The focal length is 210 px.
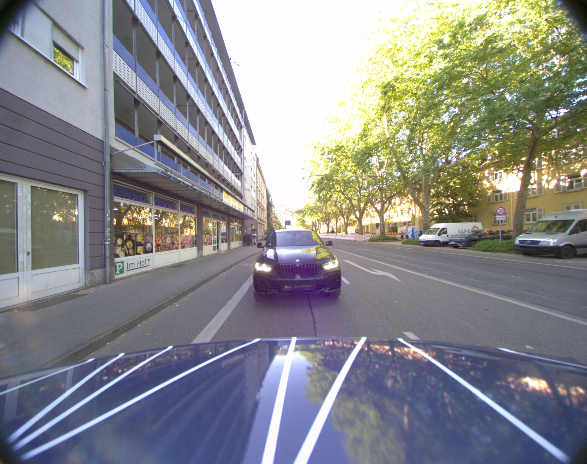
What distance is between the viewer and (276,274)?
4.14m

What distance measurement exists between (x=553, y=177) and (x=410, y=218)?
2435cm

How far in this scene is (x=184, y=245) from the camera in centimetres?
1035

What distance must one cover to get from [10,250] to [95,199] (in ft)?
6.53

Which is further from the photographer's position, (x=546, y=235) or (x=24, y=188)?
(x=546, y=235)

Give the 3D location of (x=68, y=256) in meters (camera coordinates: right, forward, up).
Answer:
(-5.34, 4.87, -0.52)

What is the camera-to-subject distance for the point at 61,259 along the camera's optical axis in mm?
4718

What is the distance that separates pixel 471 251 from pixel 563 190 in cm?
1510

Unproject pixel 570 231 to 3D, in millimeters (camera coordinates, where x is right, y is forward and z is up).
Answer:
(14402, 10778, 158)

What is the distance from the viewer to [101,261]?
18.1ft

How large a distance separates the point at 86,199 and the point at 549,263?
1881 centimetres

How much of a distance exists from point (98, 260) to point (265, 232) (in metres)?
45.1

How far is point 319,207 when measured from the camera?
6622 centimetres

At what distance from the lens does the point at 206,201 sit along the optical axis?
10000 mm

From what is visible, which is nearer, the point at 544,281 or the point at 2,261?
the point at 2,261

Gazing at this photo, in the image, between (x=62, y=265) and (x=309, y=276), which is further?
(x=62, y=265)

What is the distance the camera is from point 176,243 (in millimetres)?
9642

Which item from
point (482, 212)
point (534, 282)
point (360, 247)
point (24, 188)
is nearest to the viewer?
point (24, 188)

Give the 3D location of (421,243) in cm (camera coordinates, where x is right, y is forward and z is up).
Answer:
(1316, 2138, -92)

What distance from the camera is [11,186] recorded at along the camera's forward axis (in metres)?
3.83

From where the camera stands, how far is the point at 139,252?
7.18 metres

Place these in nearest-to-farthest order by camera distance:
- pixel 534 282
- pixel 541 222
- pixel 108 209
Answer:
pixel 108 209
pixel 534 282
pixel 541 222

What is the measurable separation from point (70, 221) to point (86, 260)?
1.01 metres
